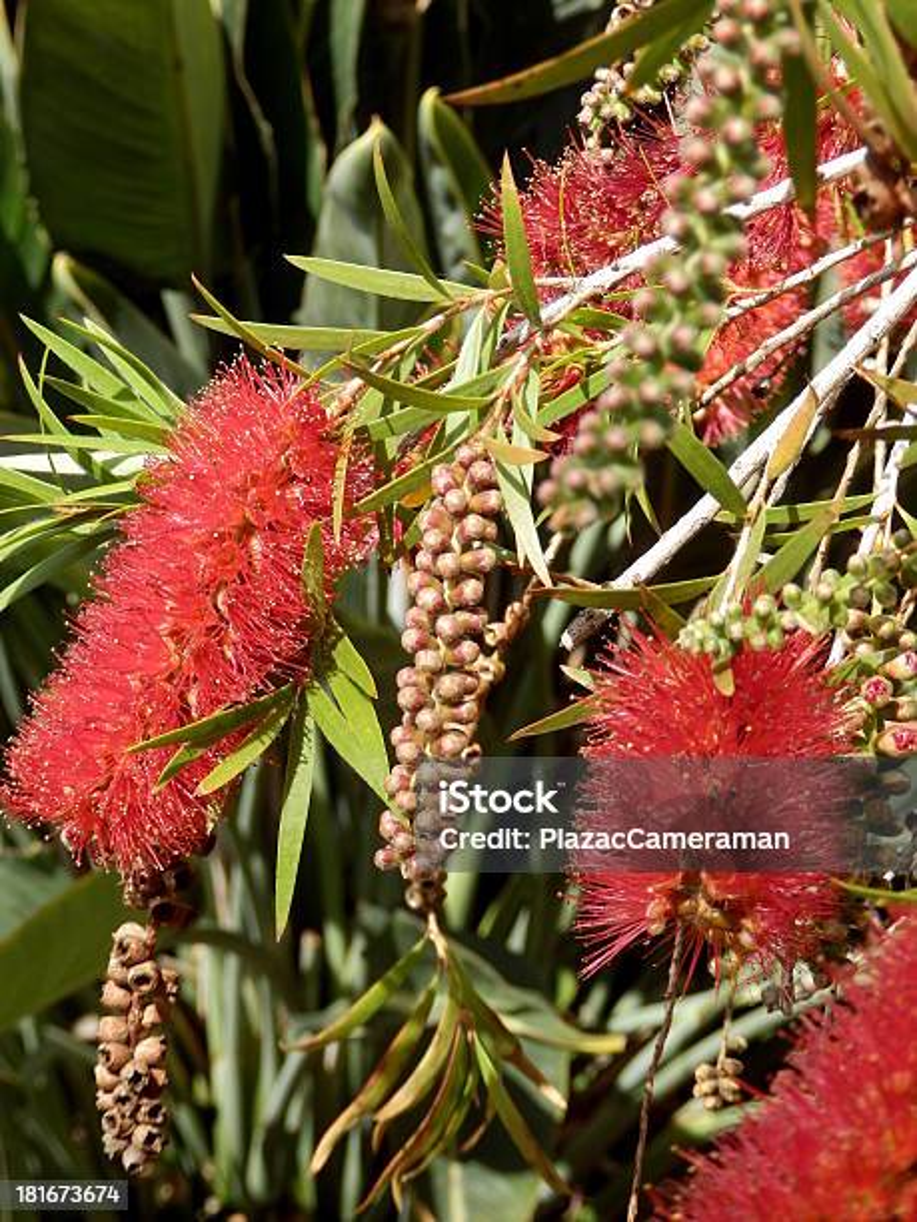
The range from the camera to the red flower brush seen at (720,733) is fifty-three centimetres.
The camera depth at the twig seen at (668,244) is fifty-four centimetres.
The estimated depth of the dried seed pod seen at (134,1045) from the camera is fifty-nine centimetres.
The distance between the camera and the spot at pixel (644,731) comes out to fifty-three centimetres.
